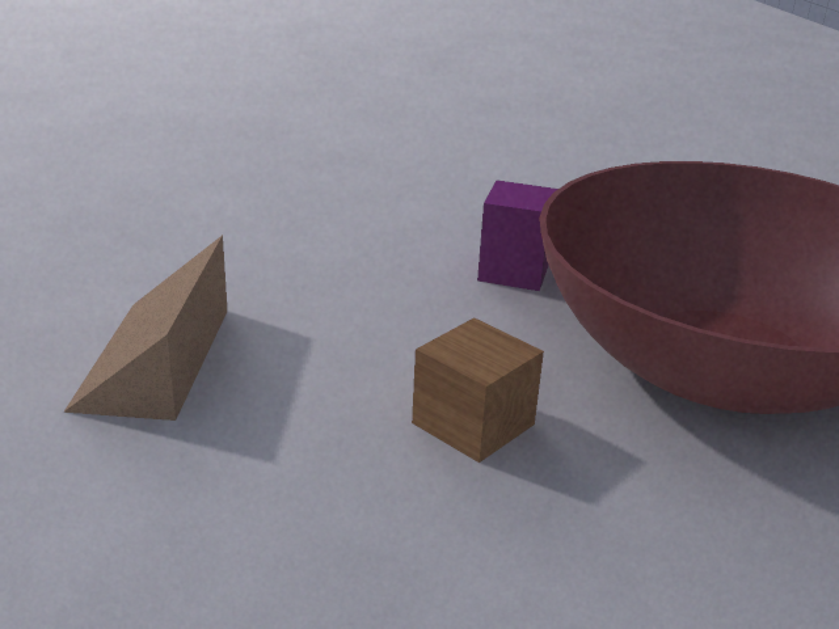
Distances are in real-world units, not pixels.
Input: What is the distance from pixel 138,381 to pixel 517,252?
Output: 8.5 inches.
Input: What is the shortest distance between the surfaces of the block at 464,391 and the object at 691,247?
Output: 1.1 inches.
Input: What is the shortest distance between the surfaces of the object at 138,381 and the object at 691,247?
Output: 6.1 inches.
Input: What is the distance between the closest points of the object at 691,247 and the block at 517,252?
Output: 0.5 inches.
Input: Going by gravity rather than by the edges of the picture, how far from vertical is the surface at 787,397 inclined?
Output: 34°.
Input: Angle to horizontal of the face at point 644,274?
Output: 40°.
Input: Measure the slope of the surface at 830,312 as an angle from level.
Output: 38°.
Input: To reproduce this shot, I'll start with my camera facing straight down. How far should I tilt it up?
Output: 60°.
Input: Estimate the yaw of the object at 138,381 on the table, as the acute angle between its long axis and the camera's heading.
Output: 2°.
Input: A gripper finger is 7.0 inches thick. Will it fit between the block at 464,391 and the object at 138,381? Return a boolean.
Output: False
